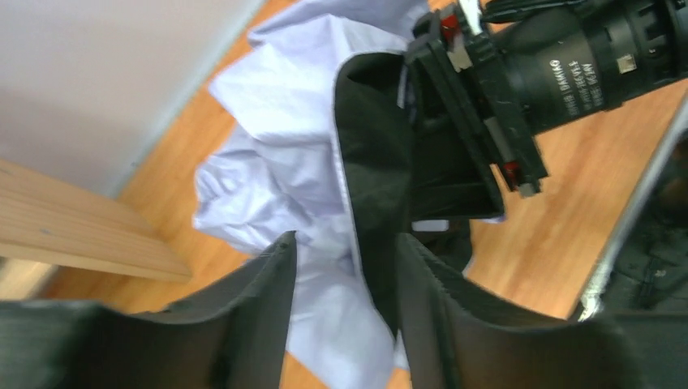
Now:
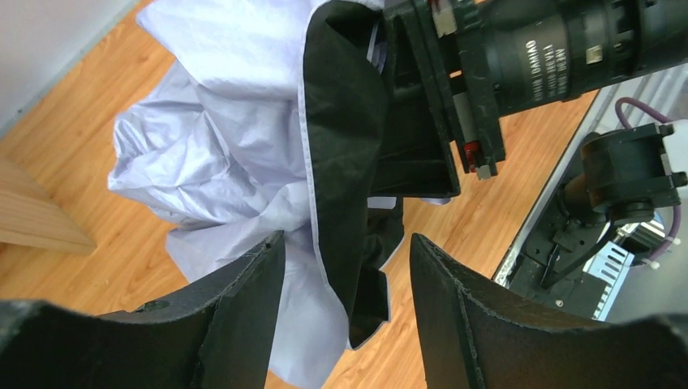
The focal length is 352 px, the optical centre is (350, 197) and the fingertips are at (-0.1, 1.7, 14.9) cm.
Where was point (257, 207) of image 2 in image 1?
[314, 236]
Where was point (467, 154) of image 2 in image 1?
[509, 173]
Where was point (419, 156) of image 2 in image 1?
[459, 180]
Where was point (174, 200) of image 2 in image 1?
[244, 235]
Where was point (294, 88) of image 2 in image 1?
[329, 134]
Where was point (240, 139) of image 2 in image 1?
[292, 180]
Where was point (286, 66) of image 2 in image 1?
[322, 115]
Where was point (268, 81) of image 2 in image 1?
[309, 129]
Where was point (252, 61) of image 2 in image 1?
[295, 113]
